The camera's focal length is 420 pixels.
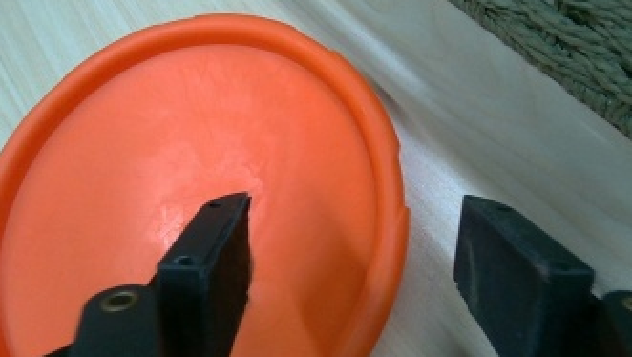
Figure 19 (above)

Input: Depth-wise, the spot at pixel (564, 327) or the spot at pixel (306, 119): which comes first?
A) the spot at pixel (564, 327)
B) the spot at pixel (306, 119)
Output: A) the spot at pixel (564, 327)
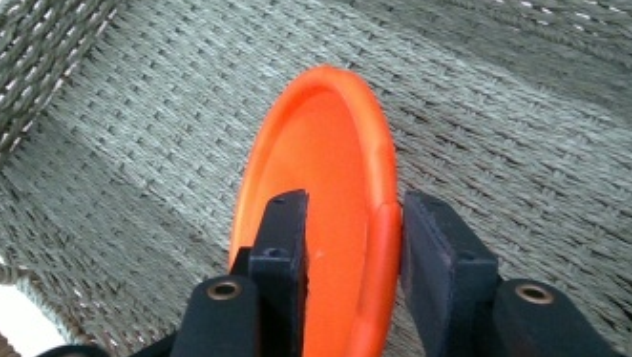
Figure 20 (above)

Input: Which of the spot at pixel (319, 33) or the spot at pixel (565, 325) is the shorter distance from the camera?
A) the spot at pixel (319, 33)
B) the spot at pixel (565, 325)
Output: B) the spot at pixel (565, 325)
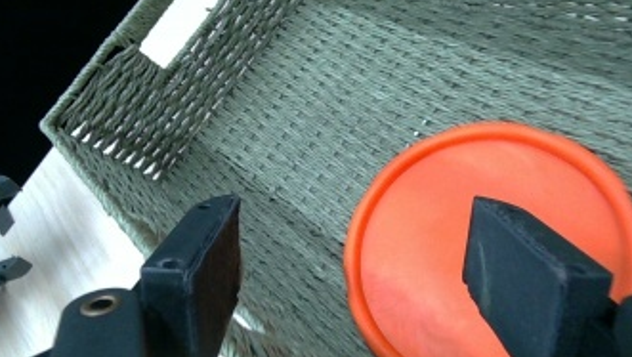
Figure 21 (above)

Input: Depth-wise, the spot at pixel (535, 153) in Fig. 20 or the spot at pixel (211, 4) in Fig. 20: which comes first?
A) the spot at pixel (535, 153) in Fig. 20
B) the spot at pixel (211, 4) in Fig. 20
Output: A) the spot at pixel (535, 153) in Fig. 20
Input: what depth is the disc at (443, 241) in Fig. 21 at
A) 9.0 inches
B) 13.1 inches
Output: A) 9.0 inches
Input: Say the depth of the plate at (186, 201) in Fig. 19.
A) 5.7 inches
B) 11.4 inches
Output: A) 5.7 inches
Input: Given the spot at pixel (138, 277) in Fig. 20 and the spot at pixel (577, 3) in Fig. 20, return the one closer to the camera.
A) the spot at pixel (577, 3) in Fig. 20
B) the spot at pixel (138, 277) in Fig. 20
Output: A) the spot at pixel (577, 3) in Fig. 20
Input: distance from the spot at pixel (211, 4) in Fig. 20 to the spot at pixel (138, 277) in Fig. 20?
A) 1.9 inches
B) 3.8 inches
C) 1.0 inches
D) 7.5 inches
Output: D) 7.5 inches
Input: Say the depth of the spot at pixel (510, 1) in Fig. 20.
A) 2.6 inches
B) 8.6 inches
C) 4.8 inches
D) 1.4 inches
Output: B) 8.6 inches
